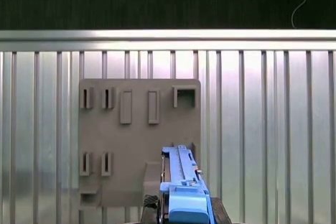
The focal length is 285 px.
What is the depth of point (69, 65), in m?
0.49
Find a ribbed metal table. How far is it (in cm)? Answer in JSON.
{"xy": [295, 128], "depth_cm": 49.5}
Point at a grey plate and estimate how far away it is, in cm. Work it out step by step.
Location: (137, 136)
Opposite edges: (139, 79), (139, 206)
Apparent span = 206 − 79 = 127 px
Real span ≈ 21.6 cm
Distance from the camera = focal length × real span / apparent span = 285 × 21.6 / 127 = 48.5 cm
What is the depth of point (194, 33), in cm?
49.6
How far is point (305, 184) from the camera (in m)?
0.49
